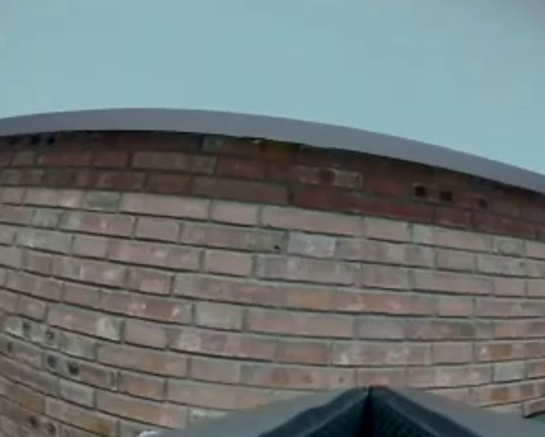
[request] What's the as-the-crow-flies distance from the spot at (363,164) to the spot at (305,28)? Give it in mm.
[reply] The spot at (363,164) and the spot at (305,28) are 366mm apart.
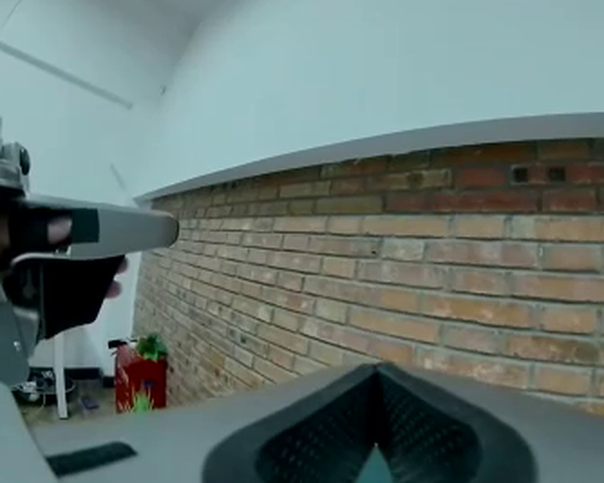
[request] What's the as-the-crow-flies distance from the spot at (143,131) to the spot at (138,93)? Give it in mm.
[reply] The spot at (143,131) and the spot at (138,93) are 320mm apart.
